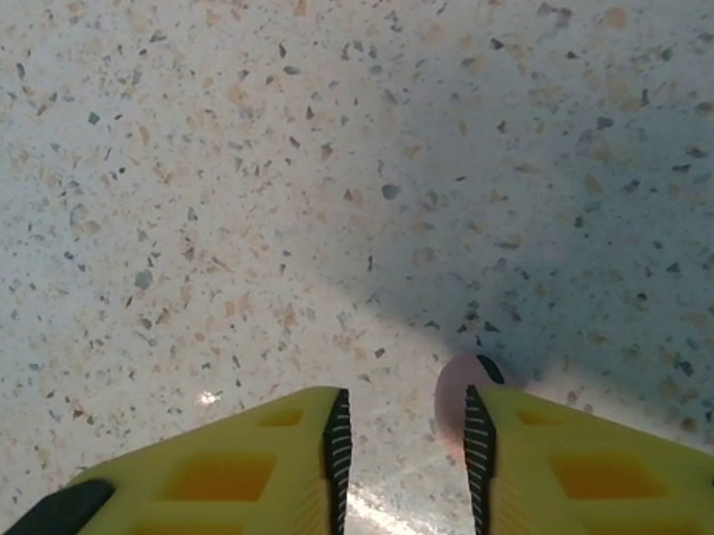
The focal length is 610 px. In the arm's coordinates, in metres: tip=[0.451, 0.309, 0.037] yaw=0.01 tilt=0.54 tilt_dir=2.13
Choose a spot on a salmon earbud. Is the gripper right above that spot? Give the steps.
Salmon earbud: at (450, 402)
Where the gripper would land: (440, 377)
Error right in the image ≈ 0.002 m
Error up in the image ≈ -0.003 m
Image right, in the arm's axes = (cos(yaw), sin(yaw)) = (cos(0.01), sin(0.01)) = (1.000, 0.010)
Image up, in the arm's axes = (-sin(yaw), cos(yaw)) = (-0.010, 1.000)
Move = error right × image right + error up × image up = 0.002 × (1.000, 0.010) + (-0.003) × (-0.010, 1.000) = (0.002, -0.003) m
New position = tip + move = (0.451, 0.309) + (0.002, -0.003) = (0.453, 0.306) m
Length of the move = √(0.002² + (-0.003)²) = 0.004 m
Lined up (within 0.02 m)? 0.004 < 0.02, so yes
